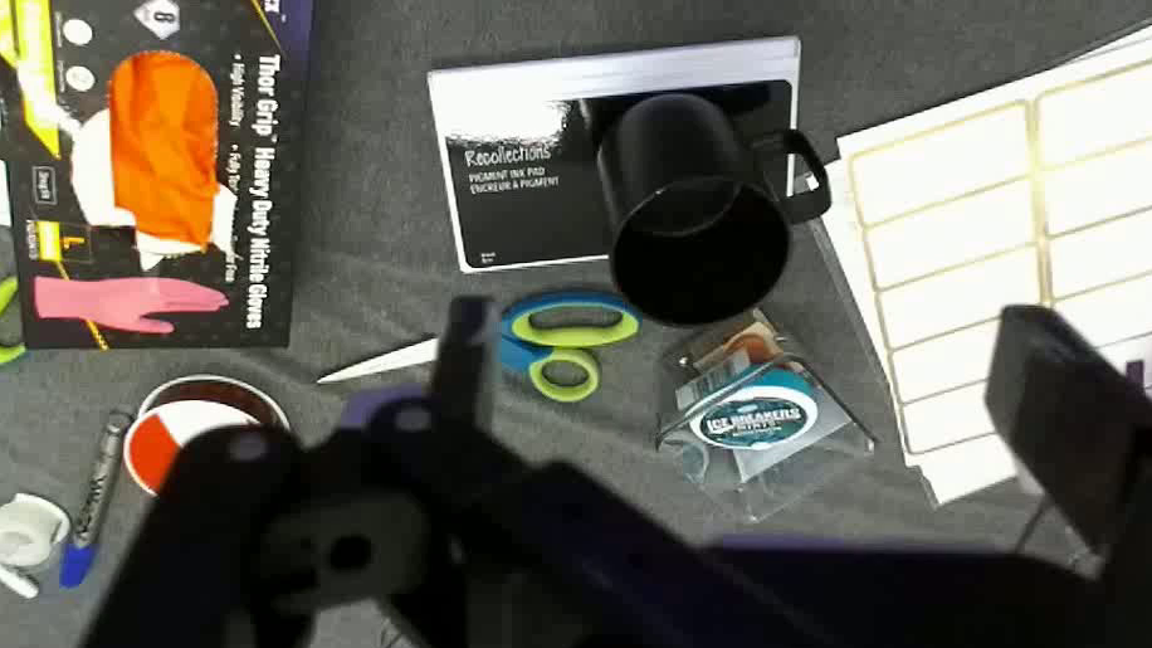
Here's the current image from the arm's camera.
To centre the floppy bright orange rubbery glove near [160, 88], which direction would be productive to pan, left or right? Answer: left
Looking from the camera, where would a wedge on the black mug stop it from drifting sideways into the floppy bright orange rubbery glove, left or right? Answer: left
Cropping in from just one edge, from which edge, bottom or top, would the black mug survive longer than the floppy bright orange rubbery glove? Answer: top
